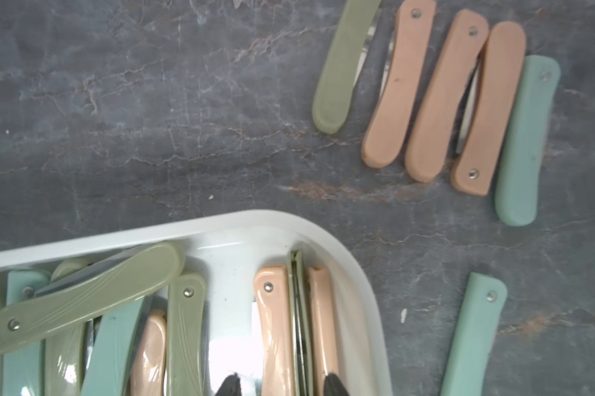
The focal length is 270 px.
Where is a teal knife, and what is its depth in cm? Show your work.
Pixel: (515, 189)
Edges: (505, 137), (544, 143)
Span in the image = √((544 − 505)² + (143 − 137)²) = 39 px
Actual span ≈ 2.3 cm
Depth = focal length × actual span / span in the image = 270 × 2.3 / 39 = 15.9 cm
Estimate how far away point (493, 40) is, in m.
0.163
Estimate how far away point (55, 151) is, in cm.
17.2
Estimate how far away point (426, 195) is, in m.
0.173
